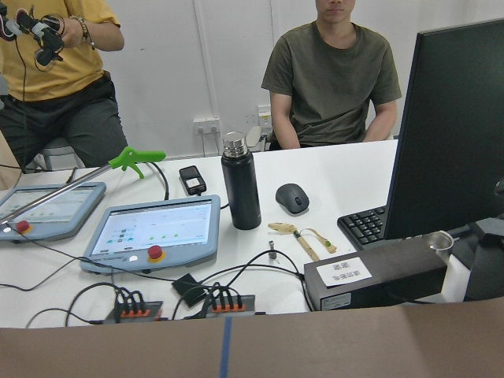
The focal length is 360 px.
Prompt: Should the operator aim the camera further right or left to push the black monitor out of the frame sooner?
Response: left

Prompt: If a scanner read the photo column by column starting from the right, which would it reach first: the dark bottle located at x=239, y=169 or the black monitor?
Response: the black monitor

